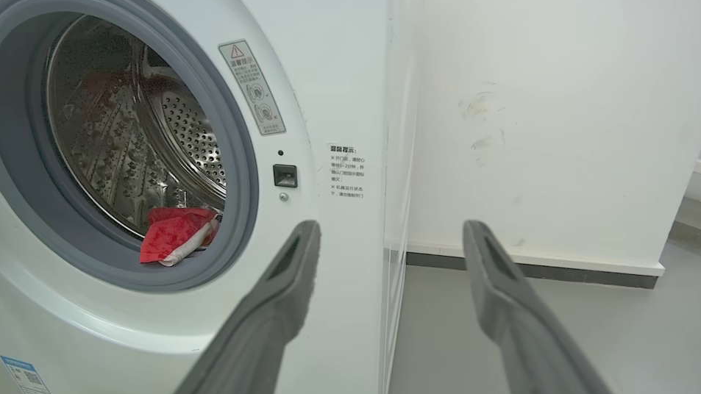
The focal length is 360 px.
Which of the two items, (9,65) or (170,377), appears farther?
(170,377)

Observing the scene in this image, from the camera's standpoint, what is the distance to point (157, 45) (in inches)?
13.23

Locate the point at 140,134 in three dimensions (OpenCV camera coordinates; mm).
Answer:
(-404, -119, 736)

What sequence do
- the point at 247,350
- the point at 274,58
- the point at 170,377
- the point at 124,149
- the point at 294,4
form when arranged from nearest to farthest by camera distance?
the point at 247,350, the point at 294,4, the point at 274,58, the point at 170,377, the point at 124,149

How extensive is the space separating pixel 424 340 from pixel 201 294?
1.692ft

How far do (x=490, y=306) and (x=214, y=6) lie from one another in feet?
1.071

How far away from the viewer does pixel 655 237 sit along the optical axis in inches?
32.91

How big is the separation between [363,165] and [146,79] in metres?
0.616

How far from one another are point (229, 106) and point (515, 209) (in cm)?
79.1

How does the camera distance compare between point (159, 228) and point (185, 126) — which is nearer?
point (159, 228)

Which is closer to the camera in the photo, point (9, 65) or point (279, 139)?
point (279, 139)

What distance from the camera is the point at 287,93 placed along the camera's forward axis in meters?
0.325

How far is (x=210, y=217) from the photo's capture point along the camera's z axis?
0.638 m

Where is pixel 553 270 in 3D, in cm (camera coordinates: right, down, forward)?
(55.7, 20.1, 93.3)

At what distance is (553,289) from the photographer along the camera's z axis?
2.975 ft

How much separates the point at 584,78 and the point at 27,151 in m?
0.989

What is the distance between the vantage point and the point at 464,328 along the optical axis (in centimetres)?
80.5

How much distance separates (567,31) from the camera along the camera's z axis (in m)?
0.740

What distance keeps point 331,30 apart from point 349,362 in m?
0.349

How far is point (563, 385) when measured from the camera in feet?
0.195

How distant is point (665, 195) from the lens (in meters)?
0.797

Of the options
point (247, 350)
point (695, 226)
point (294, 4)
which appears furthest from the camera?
point (695, 226)

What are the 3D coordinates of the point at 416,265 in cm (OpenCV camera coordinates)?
(19.5, 20.3, 104.3)
